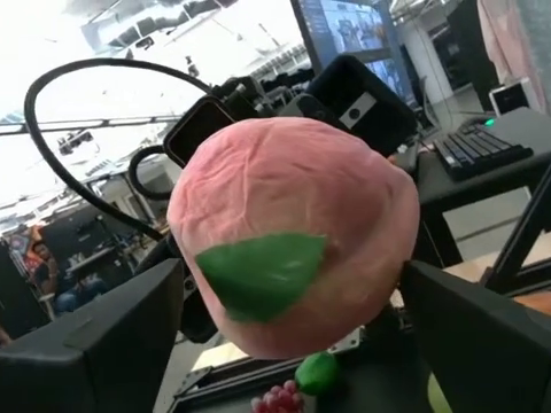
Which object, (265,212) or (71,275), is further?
(71,275)

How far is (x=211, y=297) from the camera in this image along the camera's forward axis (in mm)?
110

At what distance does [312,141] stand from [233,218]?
0.106 feet

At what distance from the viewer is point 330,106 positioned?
0.233m

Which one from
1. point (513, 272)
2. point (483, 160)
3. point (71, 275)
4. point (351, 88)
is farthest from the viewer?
point (71, 275)

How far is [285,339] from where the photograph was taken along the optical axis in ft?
0.346

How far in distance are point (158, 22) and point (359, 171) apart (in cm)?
431.6

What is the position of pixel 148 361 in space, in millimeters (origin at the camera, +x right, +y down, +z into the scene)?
(-28, 34, 79)

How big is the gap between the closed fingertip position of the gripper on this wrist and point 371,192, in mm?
32

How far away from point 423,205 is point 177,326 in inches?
32.21

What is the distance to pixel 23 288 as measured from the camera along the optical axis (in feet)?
11.697

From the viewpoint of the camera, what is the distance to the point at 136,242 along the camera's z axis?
4086 millimetres

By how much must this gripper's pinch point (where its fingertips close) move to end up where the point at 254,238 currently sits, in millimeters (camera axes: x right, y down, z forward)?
(-11, -11, -9)

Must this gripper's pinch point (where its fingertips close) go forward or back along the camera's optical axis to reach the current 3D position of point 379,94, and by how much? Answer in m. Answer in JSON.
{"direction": "forward", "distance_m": 0.106}

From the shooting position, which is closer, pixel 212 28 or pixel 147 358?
pixel 147 358

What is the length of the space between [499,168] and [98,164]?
4675 millimetres

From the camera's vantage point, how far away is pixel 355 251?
0.344 feet

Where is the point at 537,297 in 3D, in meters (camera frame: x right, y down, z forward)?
(0.277, 0.097, 0.400)

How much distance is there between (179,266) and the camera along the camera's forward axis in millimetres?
100

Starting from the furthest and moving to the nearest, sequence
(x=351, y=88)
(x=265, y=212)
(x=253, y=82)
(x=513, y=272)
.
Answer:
1. (x=513, y=272)
2. (x=253, y=82)
3. (x=351, y=88)
4. (x=265, y=212)

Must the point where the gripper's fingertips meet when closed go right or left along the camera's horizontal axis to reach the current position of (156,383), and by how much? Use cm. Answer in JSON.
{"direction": "left", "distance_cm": 3.3}

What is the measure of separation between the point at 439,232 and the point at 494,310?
906mm

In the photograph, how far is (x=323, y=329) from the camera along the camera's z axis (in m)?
0.105

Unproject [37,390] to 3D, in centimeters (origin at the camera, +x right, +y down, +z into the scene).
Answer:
(-3.0, 2.3, 4.5)

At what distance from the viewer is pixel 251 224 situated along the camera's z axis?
102 millimetres

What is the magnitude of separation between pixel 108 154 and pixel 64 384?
5102 mm

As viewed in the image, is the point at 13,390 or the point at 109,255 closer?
the point at 13,390
